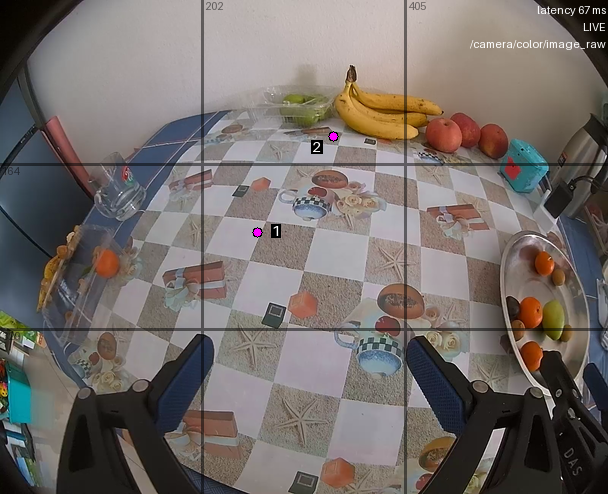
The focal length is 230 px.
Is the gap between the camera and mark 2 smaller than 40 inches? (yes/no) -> Yes
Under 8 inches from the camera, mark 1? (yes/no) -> No
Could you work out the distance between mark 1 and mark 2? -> 9.6 inches
